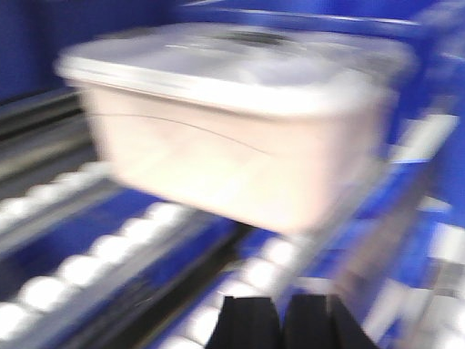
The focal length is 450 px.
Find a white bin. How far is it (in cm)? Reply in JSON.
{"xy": [250, 125], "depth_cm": 34.7}
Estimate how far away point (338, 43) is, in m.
0.488
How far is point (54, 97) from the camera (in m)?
0.662
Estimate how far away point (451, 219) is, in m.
0.416
